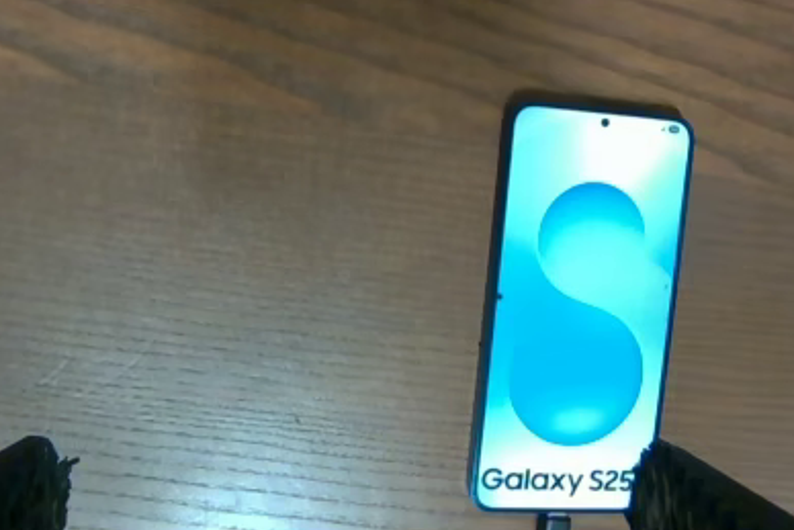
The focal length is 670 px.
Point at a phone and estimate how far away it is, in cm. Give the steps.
Location: (598, 152)
Opposite edges: (560, 511), (601, 99)
Span in the image = sqrt((601 - 560)^2 + (511 - 99)^2) = 414 px
Actual span: about 16.1 cm
Distance = focal length * actual span / span in the image = 670 * 16.1 / 414 = 26.1 cm
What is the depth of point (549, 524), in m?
0.265
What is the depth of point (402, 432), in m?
0.257
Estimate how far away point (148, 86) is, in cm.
23.1
